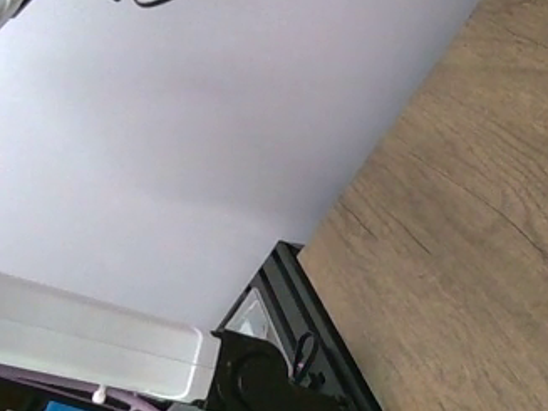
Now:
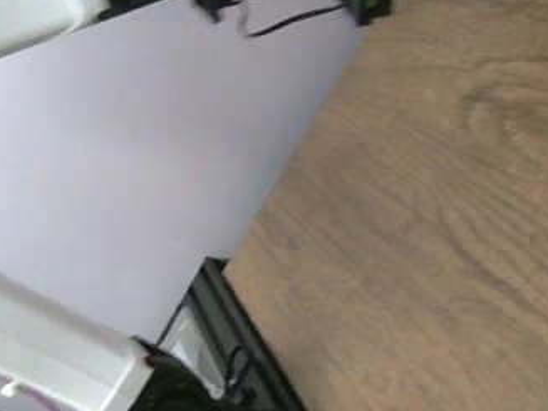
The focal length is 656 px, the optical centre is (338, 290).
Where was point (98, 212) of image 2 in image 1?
[181, 189]
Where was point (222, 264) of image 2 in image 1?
[295, 249]
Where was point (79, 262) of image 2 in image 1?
[159, 236]
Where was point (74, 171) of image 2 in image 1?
[163, 148]
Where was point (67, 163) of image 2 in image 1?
[158, 140]
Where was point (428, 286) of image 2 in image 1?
[510, 289]
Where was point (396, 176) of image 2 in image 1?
[483, 177]
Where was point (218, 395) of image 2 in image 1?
[288, 375]
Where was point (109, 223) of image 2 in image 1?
[191, 201]
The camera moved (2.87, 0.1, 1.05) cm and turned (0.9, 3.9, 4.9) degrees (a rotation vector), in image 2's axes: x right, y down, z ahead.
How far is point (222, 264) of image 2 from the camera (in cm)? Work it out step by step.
Match in image 1: (295, 249)
Lens distortion: small
Without the rotation = (295, 249) rotated by (-0.9, -3.9, -4.9) degrees = (247, 265)
Disparity in x = 247 - 222 = 25 px
Pixels from centre = 247 - 338 = -91 px
Depth = (focal length * move right - pixels from centre * move ahead) / disparity = (656 * 2.87 - (-91) * 1.05) / 25 = (1882.72 - (-95.55)) / 25 = 1978.27 / 25 = 79.1 cm
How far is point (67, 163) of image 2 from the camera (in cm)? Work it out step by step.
Match in image 1: (158, 140)
Lens distortion: small
Without the rotation = (158, 140) rotated by (-0.9, -3.9, -4.9) degrees = (98, 166)
Disparity in x = 98 - 67 = 31 px
Pixels from centre = 98 - 338 = -240 px
Depth = (focal length * move right - pixels from centre * move ahead) / disparity = (656 * 2.87 - (-240) * 1.05) / 31 = (1882.72 - (-252)) / 31 = 2134.72 / 31 = 68.9 cm
